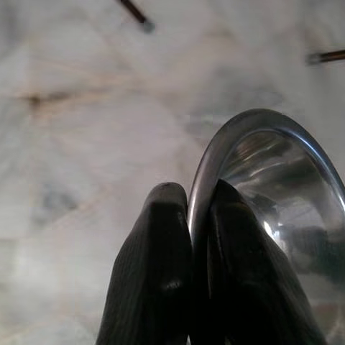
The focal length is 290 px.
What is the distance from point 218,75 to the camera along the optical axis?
30.88 inches

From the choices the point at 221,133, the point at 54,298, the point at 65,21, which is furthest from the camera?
the point at 65,21

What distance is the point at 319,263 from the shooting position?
15.5 centimetres

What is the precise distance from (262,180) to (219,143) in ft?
0.212

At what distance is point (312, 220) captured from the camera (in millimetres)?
158

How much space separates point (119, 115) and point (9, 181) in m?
0.302

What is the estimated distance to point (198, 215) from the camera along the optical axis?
0.248ft

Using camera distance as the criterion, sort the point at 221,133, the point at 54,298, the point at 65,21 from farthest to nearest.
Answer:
the point at 65,21
the point at 54,298
the point at 221,133

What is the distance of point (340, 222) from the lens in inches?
6.22

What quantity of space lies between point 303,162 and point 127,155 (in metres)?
0.608

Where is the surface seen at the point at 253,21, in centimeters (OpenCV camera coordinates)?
(21.9, -41.0, 79.8)

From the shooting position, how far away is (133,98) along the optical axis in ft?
2.511

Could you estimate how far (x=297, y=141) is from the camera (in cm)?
14.0

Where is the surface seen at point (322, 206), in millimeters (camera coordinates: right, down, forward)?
(80, 18, 157)

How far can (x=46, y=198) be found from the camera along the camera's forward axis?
0.670 metres

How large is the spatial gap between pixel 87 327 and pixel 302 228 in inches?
25.60

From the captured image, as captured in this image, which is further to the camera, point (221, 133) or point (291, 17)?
point (291, 17)

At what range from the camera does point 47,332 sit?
65.4cm

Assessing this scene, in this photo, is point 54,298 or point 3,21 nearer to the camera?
point 54,298

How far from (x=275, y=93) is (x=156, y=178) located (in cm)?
39.4

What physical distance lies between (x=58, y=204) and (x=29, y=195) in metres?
0.068

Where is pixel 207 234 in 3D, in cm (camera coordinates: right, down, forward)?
(0.9, 1.5, 7.3)
